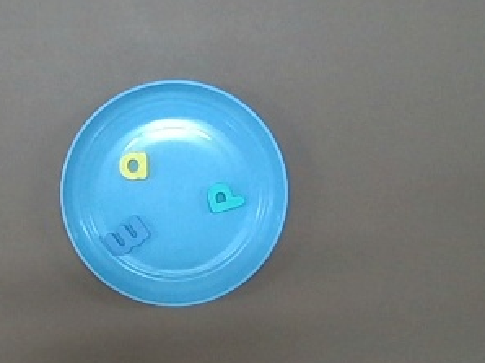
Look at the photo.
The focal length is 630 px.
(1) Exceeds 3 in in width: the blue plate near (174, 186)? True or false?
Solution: true
